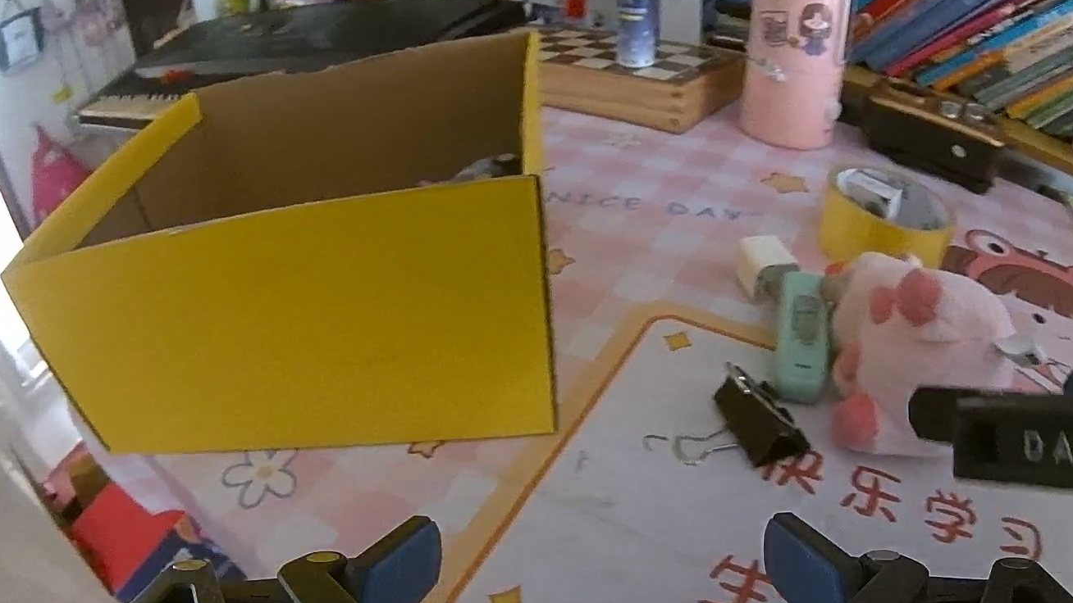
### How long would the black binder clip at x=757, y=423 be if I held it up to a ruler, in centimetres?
4.5 centimetres

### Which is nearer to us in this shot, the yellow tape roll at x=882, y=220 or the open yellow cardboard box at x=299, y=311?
The open yellow cardboard box

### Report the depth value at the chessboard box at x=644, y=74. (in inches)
19.1 inches

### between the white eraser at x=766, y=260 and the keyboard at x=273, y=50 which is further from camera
The keyboard

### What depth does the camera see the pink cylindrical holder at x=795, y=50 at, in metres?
0.425 metres

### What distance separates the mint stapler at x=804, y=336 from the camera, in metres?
0.277 metres

